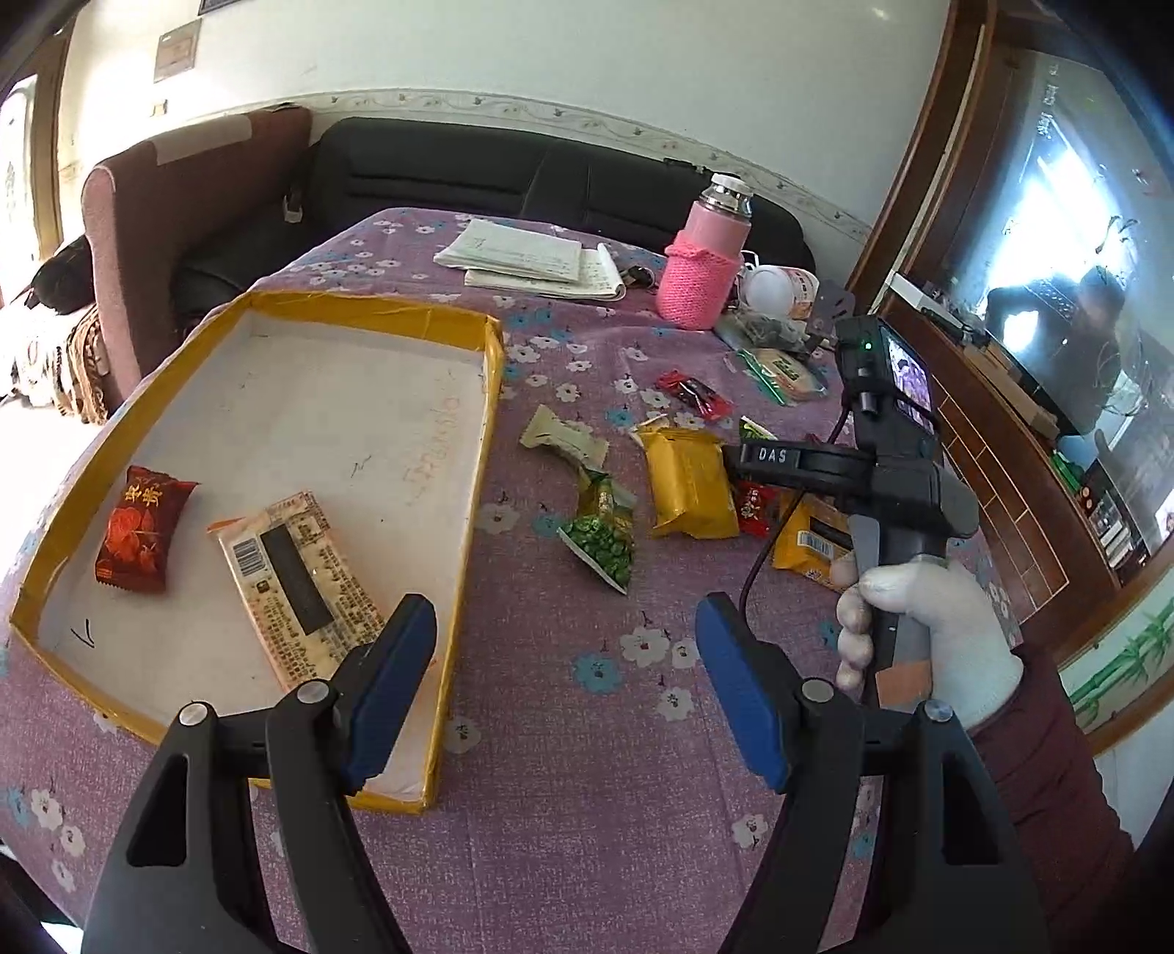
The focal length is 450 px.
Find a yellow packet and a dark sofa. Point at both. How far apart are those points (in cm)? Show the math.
Yellow packet: pixel (690, 481), depth ≈ 26.8 cm
Dark sofa: pixel (514, 169), depth ≈ 119.2 cm
Difference across the image ≈ 102.3 cm
Depth difference = 119.2 - 26.8 = 92.4 cm
Straight-line distance = sqrt(difference across the image^2 + depth difference^2) = sqrt(102.3^2 + 92.4^2) = 137.9 cm
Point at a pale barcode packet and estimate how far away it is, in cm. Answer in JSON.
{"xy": [301, 580], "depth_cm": 17.2}
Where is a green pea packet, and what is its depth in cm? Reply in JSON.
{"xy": [606, 536], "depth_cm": 22.9}
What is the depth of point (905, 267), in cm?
105.5
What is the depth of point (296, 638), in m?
0.15
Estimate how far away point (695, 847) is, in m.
0.15
